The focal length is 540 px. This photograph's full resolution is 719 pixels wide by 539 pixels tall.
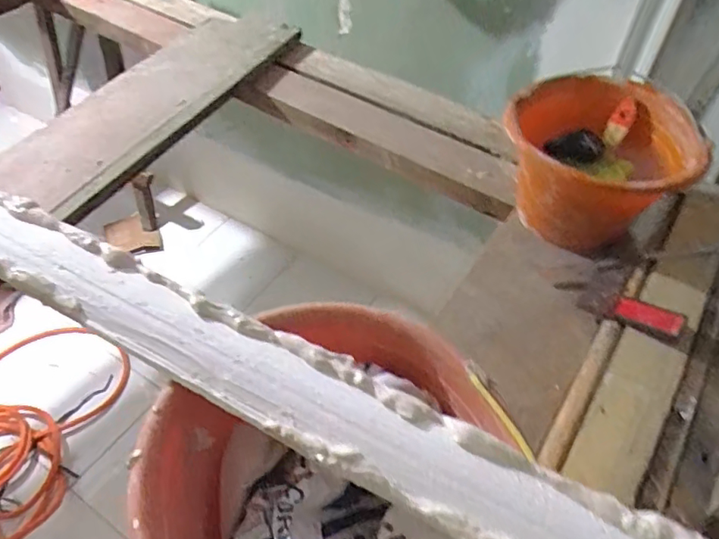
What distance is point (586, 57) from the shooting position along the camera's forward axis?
4.116ft

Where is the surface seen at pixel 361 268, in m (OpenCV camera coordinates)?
(0.005, -0.004, 2.111)

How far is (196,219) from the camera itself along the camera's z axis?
2426 mm

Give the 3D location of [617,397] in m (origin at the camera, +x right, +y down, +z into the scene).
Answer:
(0.289, 0.144, 0.616)

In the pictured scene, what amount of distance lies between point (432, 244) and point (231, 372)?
1.51 meters

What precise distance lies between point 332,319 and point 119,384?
1.70 m

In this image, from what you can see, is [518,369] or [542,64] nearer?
[518,369]

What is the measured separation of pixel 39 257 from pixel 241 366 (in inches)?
8.62

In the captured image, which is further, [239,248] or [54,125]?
[239,248]

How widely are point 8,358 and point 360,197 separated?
143.2 centimetres

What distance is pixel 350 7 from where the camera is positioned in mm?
1436

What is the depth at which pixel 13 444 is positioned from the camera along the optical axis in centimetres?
171.5

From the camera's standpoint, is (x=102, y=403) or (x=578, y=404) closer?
(x=578, y=404)

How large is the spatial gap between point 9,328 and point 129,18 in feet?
4.67

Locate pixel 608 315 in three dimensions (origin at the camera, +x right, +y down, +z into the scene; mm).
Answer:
(312, 58, 688)

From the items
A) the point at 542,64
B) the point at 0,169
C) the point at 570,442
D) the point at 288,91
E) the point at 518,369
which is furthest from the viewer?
the point at 542,64

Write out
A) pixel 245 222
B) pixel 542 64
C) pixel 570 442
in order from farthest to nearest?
1. pixel 245 222
2. pixel 542 64
3. pixel 570 442

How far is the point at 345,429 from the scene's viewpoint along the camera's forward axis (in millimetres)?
374

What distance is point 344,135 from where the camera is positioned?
104.1 centimetres

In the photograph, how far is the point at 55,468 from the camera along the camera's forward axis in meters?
1.68

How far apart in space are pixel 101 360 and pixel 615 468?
182.2 centimetres

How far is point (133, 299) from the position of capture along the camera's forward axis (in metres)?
0.43

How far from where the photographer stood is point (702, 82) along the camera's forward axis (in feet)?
2.95
